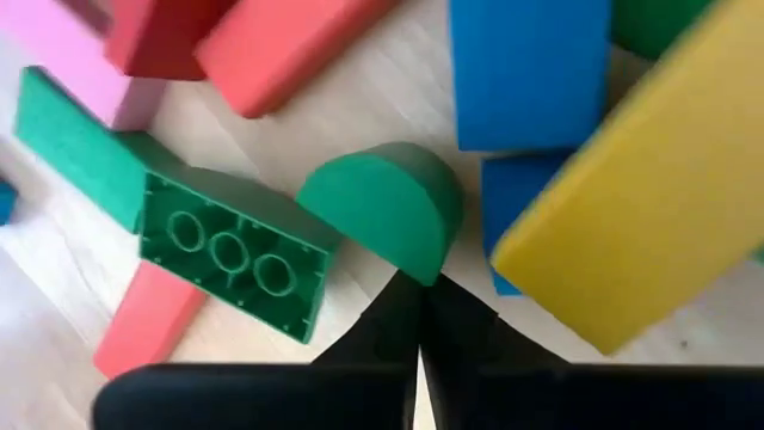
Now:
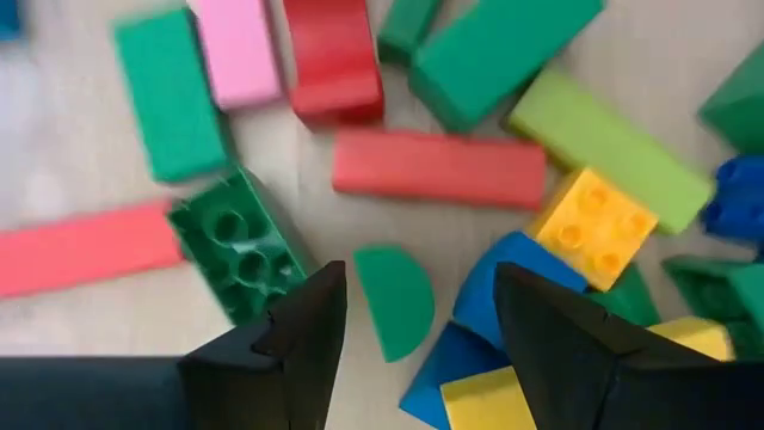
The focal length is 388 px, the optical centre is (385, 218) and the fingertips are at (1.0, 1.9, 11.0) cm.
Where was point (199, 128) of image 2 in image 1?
[115, 171]
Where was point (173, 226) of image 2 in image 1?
[150, 261]
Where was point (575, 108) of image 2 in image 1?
out of view
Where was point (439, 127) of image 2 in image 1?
out of view
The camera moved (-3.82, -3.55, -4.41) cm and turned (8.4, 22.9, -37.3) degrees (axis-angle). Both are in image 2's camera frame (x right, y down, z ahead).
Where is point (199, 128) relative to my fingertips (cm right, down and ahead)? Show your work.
Same point in image 1: (115, 171)
Lens distortion: small
Corrected for the turn = (115, 171) rotated by (-8.4, -22.9, 37.3) degrees = (-65, -57)
Parallax in x = -65 − 199 = -264 px
Pixels from centre = -65 − 385 = -450 px
Depth = (focal length × move right − pixels from centre × move ahead) / parallax = (388 × (-3.82) − (-450) × (-4.41)) / (-264) = (-1482.16 − 1984.5) / (-264) = -3466.66 / (-264) = 13.1 cm
Right of the camera = (x − centre x) × depth / focal length = (199 − 385) × 13.1 / 388 = -6.3 cm
Down from the camera = (y − centre y) × depth / focal length = (128 − 218) × 13.1 / 388 = -3.0 cm
From the fingertips = (right, down, depth) − fingertips = (-6.3, -3.0, 13.1) − (1.0, 1.9, 11.0) = (-7.3, -4.9, 2.1) cm
Between the fingers? no
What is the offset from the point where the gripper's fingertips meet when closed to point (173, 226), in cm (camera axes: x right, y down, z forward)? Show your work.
Same point in image 1: (150, 261)
Lens distortion: small
Corrected for the turn = (150, 261) rotated by (-8.4, -22.9, 37.3) degrees = (-121, 63)
Parallax in x = -121 − 173 = -294 px
Pixels from centre = -121 − 385 = -506 px
Depth = (focal length × move right − pixels from centre × move ahead) / parallax = (388 × (-3.82) − (-506) × (-4.41)) / (-294) = (-1482.16 − 2231.46) / (-294) = -3713.62 / (-294) = 12.6 cm
Right of the camera = (x − centre x) × depth / focal length = (173 − 385) × 12.6 / 388 = -6.9 cm
Down from the camera = (y − centre y) × depth / focal length = (226 − 218) × 12.6 / 388 = 0.3 cm
From the fingertips = (right, down, depth) − fingertips = (-6.9, 0.3, 12.6) − (1.0, 1.9, 11.0) = (-7.9, -1.6, 1.6) cm
Between the fingers? no
